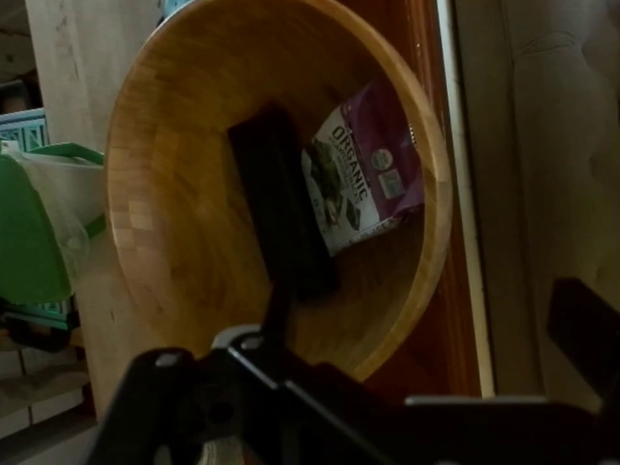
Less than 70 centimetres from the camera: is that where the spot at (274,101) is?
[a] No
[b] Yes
[b]
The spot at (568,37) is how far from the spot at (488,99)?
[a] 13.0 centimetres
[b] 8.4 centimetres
[a]
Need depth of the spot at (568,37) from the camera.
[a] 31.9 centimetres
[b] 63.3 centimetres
[b]
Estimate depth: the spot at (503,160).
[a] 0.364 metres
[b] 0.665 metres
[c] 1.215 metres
[b]
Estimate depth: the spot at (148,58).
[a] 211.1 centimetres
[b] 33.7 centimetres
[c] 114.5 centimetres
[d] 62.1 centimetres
[b]
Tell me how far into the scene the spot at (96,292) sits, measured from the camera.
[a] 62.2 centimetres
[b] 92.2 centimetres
[b]
